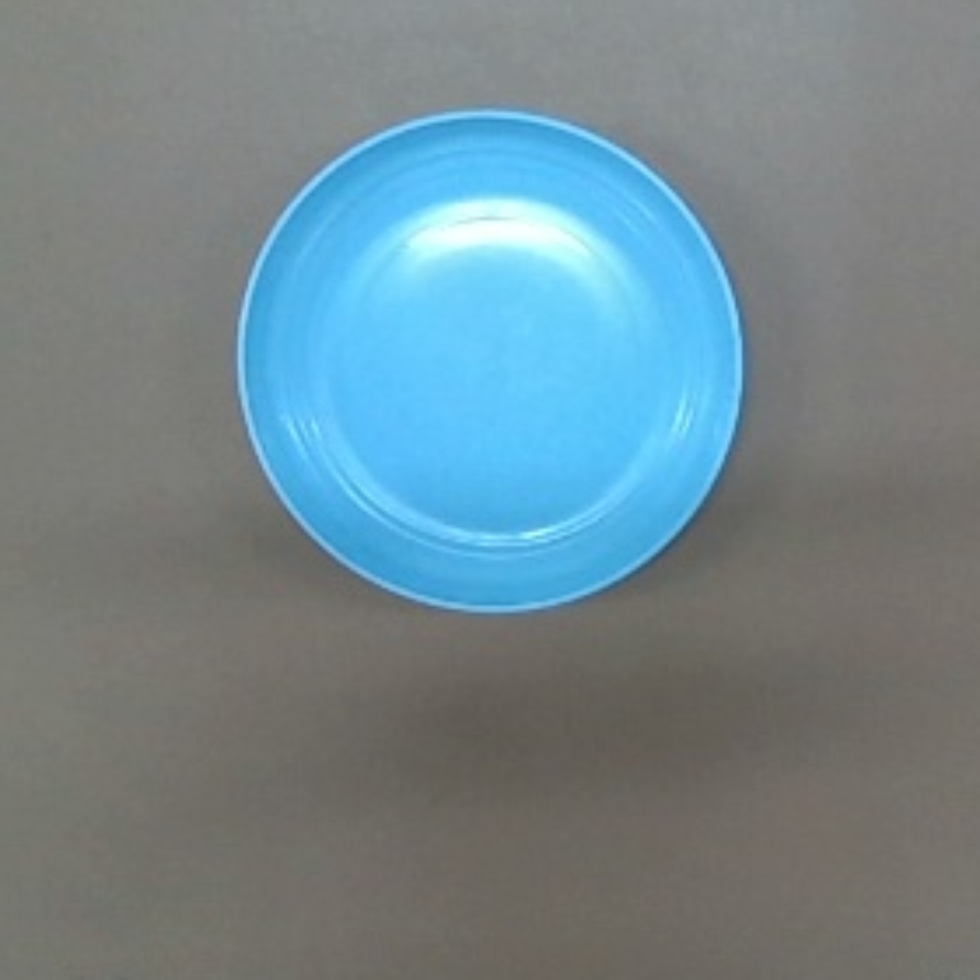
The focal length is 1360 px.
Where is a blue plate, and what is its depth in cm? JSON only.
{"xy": [491, 351], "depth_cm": 55.0}
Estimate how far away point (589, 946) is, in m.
0.609
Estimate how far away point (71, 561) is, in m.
0.570
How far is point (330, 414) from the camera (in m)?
0.551
